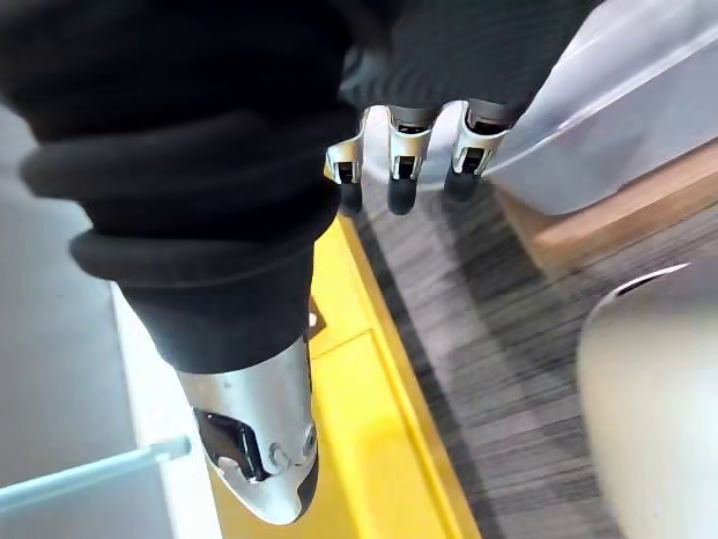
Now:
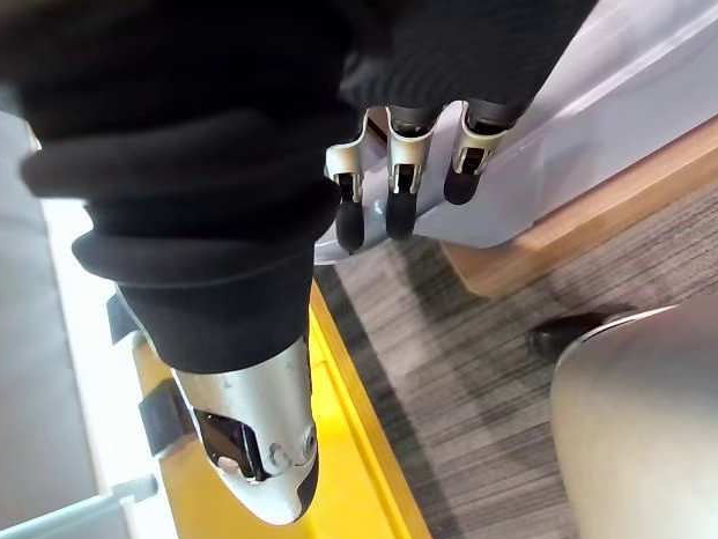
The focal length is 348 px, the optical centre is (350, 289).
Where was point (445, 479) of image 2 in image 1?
[481, 461]
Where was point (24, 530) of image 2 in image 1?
[66, 477]
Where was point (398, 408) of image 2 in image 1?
[436, 388]
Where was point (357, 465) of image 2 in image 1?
[401, 435]
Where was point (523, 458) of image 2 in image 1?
[570, 446]
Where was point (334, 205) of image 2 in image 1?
on the gripper
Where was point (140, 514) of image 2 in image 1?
[173, 471]
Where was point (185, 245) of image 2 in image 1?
on the gripper
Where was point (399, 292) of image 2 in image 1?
[446, 267]
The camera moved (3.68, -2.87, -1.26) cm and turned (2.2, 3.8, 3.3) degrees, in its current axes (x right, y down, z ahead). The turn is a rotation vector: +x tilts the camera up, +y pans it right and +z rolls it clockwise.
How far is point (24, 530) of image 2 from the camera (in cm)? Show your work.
Match in image 1: (66, 477)
Lens distortion: too large to triangulate
Depth ≈ 68.5 cm
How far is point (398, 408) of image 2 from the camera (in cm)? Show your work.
Match in image 1: (436, 388)
Lens distortion: small
With the camera's turn undone = (436, 388) rotated by (-2.2, -3.8, -3.3) degrees = (419, 397)
Parallax in x = 419 - 398 = 21 px
Pixels from centre = 419 - 350 = 69 px
Depth = (focal length × move right - pixels from centre × move ahead) / parallax = (348 × 3.68 - 69 × (-1.26)) / 21 = (1280.64 - (-86.94)) / 21 = 1367.58 / 21 = 65.1 cm
